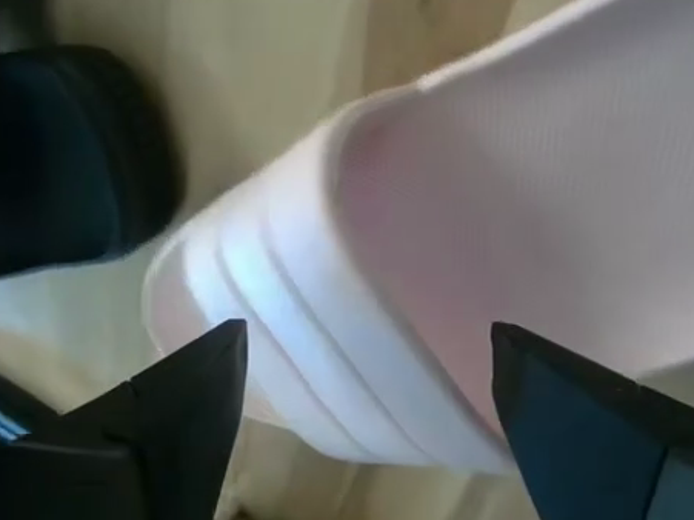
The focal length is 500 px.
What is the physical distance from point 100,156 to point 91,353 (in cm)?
13.6

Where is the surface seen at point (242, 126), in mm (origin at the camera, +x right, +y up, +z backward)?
(-37, 47, -174)

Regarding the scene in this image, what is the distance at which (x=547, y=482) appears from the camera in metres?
0.084

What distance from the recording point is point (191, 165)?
0.189 meters

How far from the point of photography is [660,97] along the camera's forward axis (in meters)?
0.125

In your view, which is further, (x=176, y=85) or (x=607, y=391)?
(x=176, y=85)

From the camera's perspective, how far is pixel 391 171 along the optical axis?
145 mm

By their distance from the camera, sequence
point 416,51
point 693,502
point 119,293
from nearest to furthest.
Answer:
point 693,502
point 416,51
point 119,293

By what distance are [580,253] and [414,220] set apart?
0.049 metres

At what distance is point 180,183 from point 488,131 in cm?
11.8

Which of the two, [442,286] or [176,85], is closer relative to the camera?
[442,286]

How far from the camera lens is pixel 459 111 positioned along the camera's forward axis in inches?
5.50

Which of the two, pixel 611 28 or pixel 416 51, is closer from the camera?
pixel 611 28

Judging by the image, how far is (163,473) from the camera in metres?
0.063

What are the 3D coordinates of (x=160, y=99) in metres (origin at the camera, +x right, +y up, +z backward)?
(-0.069, 0.060, -0.183)

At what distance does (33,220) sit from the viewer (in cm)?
19.0

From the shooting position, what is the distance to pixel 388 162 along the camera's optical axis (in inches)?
5.64

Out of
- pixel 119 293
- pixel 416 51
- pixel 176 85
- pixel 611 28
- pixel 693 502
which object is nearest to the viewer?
pixel 693 502

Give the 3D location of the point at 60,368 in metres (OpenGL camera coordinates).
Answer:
(-0.165, -0.063, -0.280)

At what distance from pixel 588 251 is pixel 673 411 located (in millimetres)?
84

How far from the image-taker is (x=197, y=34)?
0.167 m

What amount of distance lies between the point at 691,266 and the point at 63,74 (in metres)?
0.203

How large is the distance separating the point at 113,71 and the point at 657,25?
0.169m
